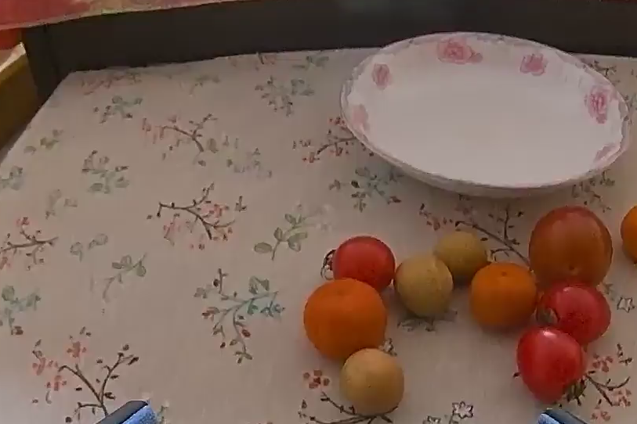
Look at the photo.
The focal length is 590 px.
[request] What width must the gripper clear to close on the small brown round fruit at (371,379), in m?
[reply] Approximately 0.025 m.
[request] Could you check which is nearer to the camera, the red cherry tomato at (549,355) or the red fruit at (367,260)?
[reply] The red cherry tomato is in front.
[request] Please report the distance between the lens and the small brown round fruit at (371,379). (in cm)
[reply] Estimated at 22.8 cm.
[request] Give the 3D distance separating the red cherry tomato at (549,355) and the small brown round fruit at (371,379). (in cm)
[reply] 7.2 cm
